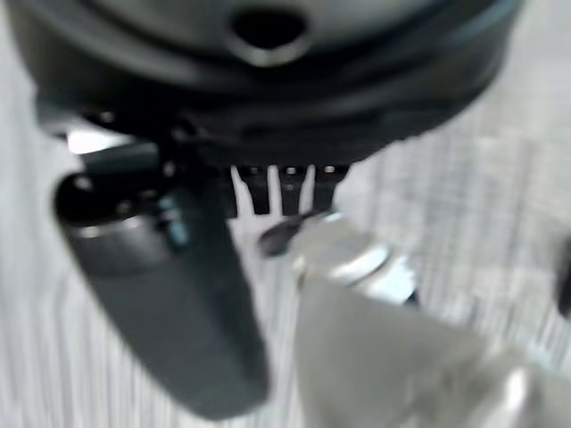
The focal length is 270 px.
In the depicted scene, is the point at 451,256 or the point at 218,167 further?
the point at 451,256

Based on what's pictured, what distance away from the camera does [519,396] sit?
132 millimetres

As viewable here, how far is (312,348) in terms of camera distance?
163mm

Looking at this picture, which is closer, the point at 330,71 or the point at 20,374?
the point at 330,71

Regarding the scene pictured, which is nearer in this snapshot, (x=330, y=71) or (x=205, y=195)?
(x=330, y=71)

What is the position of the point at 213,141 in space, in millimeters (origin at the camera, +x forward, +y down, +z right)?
(62, -19, -17)

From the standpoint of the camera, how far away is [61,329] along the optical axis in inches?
26.37

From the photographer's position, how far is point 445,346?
0.160 m

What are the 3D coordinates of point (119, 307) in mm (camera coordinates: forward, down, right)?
(59, 18, -36)

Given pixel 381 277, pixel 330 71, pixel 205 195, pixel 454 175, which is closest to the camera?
pixel 330 71

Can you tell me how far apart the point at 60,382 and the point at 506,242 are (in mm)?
1174

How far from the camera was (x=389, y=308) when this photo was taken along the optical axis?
0.599 ft

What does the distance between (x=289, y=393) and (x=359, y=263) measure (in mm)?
604

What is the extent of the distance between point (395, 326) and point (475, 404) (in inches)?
2.02

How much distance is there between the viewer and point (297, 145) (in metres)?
0.067

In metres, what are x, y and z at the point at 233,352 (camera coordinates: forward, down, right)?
(0.085, 0.041, -0.016)

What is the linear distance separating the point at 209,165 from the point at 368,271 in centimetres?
19.8

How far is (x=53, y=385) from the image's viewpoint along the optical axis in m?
0.737

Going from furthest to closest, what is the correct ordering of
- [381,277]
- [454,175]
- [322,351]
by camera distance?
[454,175] → [381,277] → [322,351]

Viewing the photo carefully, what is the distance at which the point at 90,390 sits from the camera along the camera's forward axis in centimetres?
71.7

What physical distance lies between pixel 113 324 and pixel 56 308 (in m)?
0.808

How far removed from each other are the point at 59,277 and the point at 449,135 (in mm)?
910

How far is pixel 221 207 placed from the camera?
74 mm
